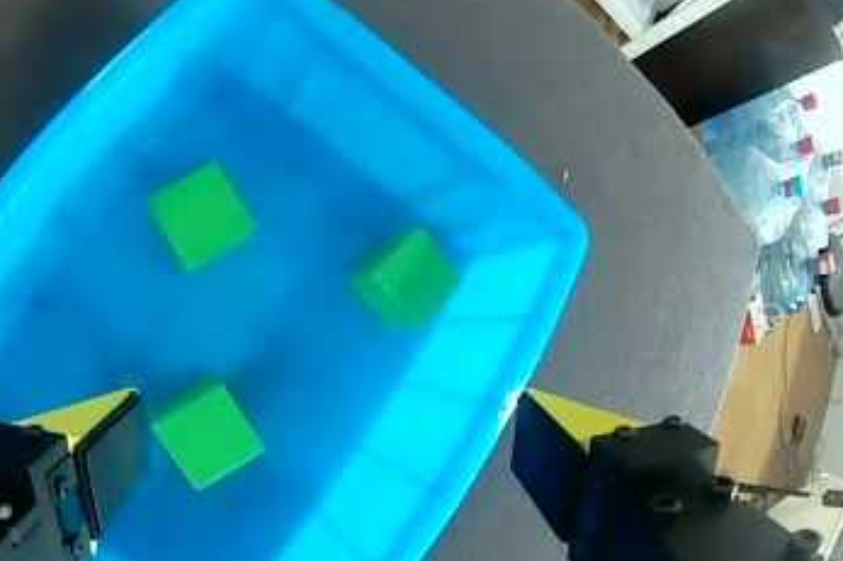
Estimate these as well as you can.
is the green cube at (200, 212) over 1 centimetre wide Yes
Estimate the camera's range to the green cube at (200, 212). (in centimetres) About 17.4 centimetres
